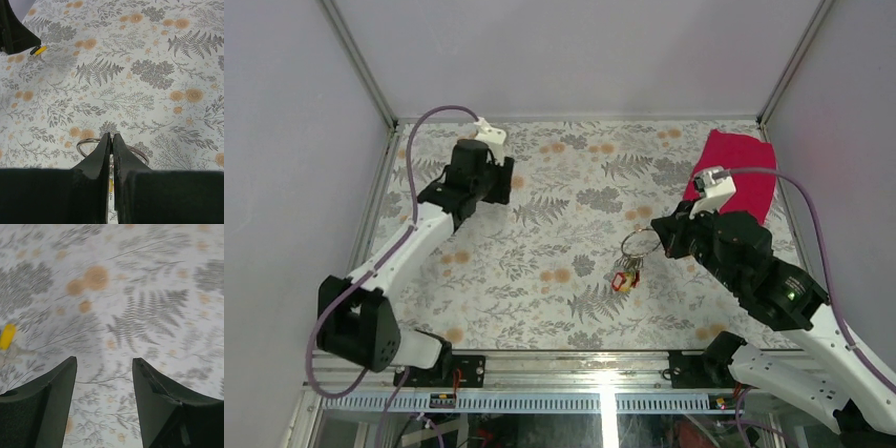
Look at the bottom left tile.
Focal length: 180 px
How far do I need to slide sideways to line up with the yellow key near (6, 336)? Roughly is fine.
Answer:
18 centimetres to the left or so.
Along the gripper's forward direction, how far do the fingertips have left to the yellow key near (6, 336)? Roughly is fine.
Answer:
13 centimetres forward.
